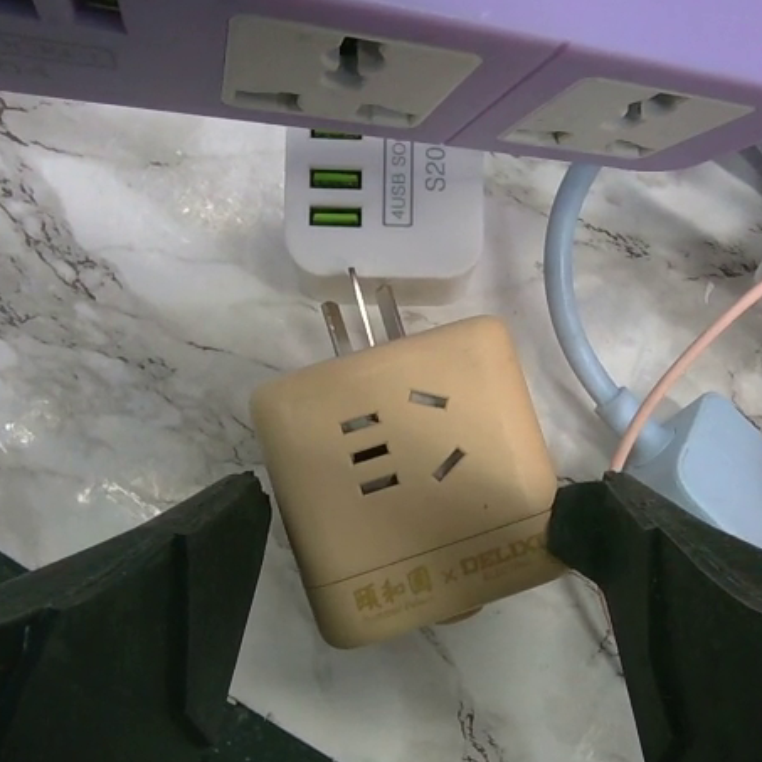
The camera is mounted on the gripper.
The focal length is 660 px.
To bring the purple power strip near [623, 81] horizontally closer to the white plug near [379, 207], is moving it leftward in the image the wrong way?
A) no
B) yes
A) no

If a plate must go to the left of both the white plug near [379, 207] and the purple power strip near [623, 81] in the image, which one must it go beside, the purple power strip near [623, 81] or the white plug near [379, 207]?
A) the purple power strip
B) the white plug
B) the white plug

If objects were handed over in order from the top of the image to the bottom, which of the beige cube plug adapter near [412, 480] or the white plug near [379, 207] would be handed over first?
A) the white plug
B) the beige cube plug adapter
A) the white plug

